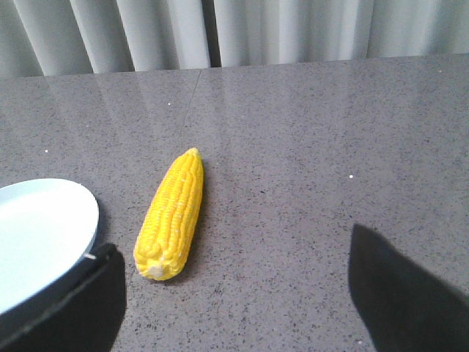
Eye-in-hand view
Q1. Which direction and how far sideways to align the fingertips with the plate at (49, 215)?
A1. 0.212 metres left.

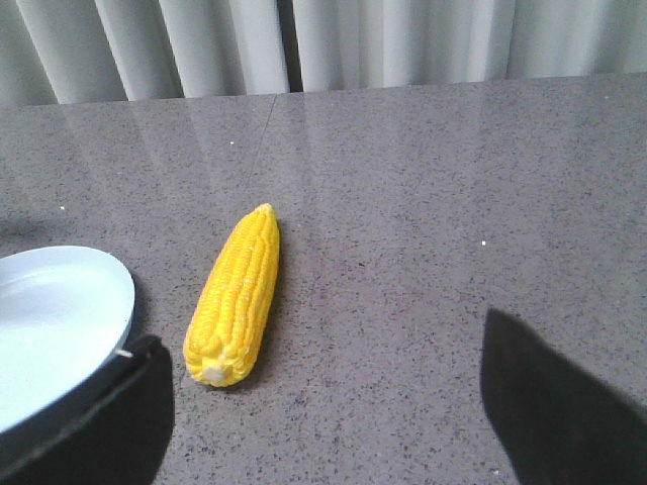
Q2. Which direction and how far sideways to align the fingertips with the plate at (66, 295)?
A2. 0.214 metres left.

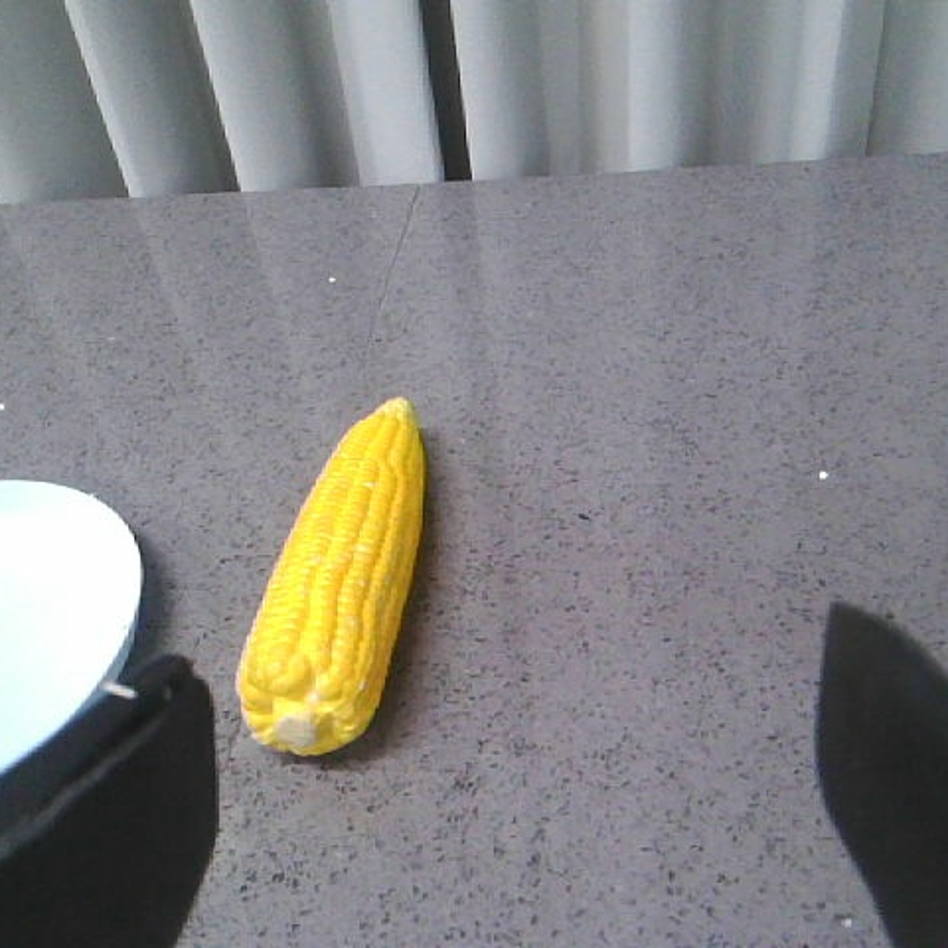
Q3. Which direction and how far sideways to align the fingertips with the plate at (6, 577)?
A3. 0.214 metres left.

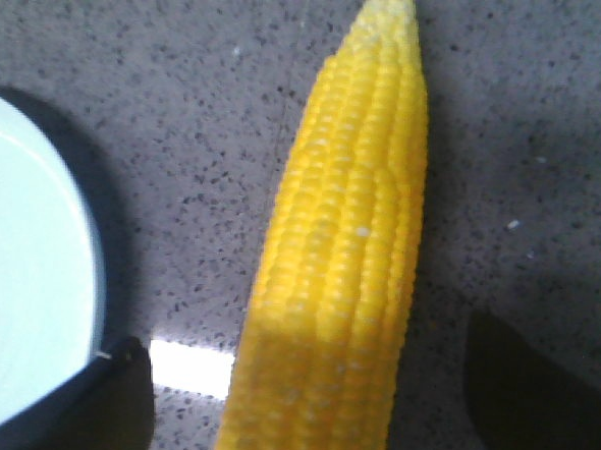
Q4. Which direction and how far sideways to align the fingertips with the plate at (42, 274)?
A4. 0.105 metres left.

